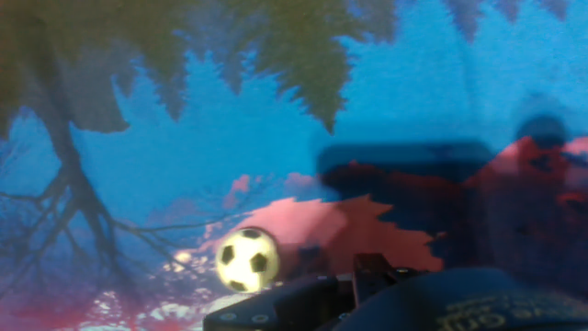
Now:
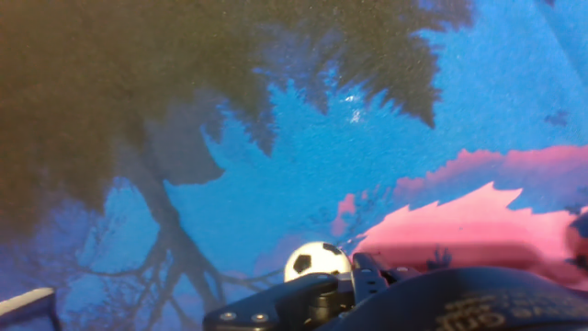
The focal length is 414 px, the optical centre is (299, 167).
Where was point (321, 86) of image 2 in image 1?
[238, 66]
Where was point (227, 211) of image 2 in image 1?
[127, 164]
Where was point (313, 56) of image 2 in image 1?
[236, 33]
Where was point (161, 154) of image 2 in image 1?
[69, 94]
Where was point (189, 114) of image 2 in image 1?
[102, 61]
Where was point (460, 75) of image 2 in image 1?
[369, 90]
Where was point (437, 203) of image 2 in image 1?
[320, 201]
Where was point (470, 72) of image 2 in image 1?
[379, 89]
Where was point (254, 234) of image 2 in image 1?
[150, 191]
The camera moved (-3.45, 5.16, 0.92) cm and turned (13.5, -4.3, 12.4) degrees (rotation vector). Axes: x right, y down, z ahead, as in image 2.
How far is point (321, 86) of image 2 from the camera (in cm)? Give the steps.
Same point in image 1: (238, 66)
Lens distortion: small
Without the rotation = (238, 66) rotated by (-13.5, 4.3, -12.4) degrees = (261, 177)
Shift in y = 177 - 86 = 91 px
Pixels from centre = 177 - 167 = 10 px
Depth = (focal length * move down - pixels from centre * move ahead) / shift = (414 * 5.16 - 10 * 0.92) / 91 = (2136.24 - 9.2) / 91 = 2127.04 / 91 = 23.4 cm
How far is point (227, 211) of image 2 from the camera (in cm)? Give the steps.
Same point in image 1: (127, 164)
Lens distortion: small
Without the rotation = (127, 164) rotated by (-13.5, 4.3, -12.4) degrees = (171, 296)
Shift in y = 296 - 211 = 85 px
Pixels from centre = 296 - 167 = 129 px
Depth = (focal length * move down - pixels from centre * move ahead) / shift = (414 * 5.16 - 129 * 0.92) / 85 = (2136.24 - 118.68) / 85 = 2017.56 / 85 = 23.7 cm
